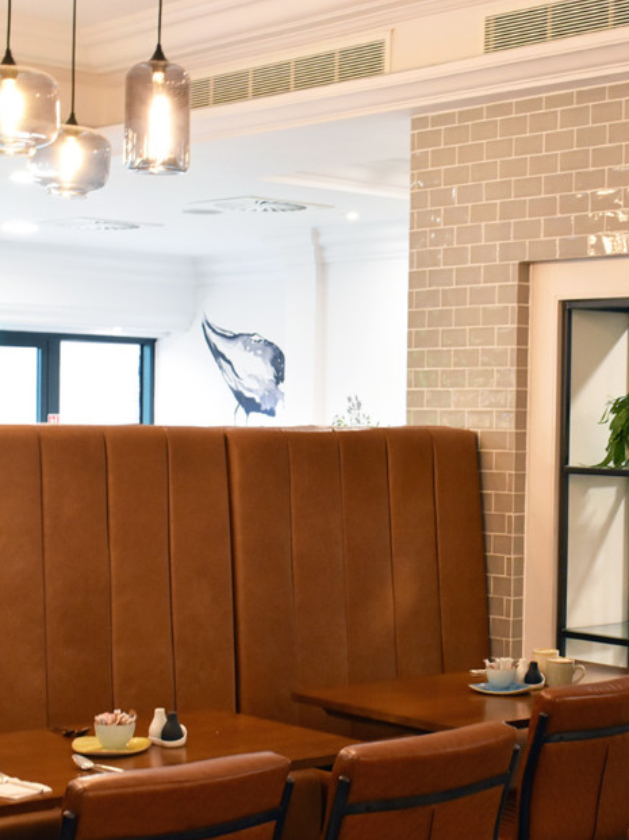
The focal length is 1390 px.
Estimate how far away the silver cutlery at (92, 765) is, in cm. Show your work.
Opposite edges: (73, 755), (122, 771)
Actual span ≈ 12.2 cm
Apparent span = √((122 - 73)² + (771 - 755)²) = 52 px
Depth = focal length · actual span / apparent span = 1390 · 12.2 / 52 = 326.1 cm
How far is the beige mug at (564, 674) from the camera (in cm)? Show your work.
Opposite edges: (542, 672), (586, 672)
Actual span ≈ 13.6 cm
Apparent span = 586 - 542 = 44 px
Depth = focal length · actual span / apparent span = 1390 · 13.6 / 44 = 429.6 cm
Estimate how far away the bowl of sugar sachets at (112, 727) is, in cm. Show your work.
Opposite edges: (117, 708), (117, 751)
Actual span ≈ 10.3 cm
Apparent span = 751 - 708 = 43 px
Depth = focal length · actual span / apparent span = 1390 · 10.3 / 43 = 333.0 cm
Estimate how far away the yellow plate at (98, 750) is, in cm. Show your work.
Opposite edges: (71, 745), (149, 747)
Actual span ≈ 19.1 cm
Apparent span = √((149 - 71)² + (747 - 745)²) = 78 px
Depth = focal length · actual span / apparent span = 1390 · 19.1 / 78 = 340.4 cm
